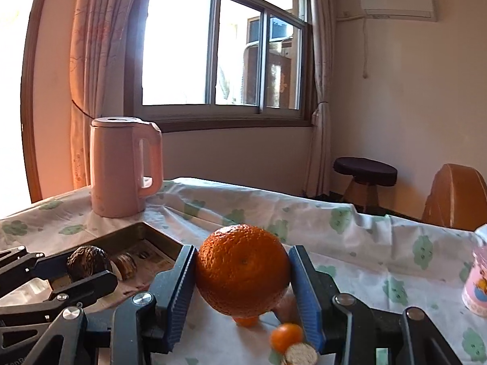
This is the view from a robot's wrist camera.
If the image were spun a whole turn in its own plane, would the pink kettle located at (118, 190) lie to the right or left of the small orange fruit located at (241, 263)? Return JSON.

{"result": "left"}

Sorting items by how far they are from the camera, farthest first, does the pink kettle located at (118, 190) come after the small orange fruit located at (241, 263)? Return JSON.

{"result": "no"}

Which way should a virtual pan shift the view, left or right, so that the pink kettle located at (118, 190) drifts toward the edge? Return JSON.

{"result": "right"}

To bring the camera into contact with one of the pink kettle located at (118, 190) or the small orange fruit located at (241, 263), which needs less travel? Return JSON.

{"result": "the small orange fruit"}

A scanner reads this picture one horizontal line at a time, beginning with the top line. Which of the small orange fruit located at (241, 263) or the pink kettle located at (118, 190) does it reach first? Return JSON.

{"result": "the pink kettle"}

